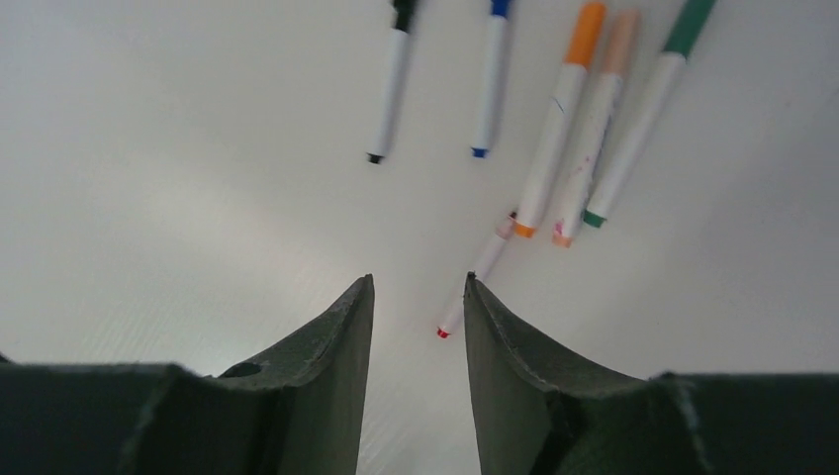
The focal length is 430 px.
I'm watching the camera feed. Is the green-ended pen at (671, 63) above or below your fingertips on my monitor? above
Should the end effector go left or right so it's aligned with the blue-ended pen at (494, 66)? right
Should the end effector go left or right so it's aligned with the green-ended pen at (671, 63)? right
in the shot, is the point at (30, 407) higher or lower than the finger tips lower
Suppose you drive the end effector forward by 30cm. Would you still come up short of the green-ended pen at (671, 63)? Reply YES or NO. NO
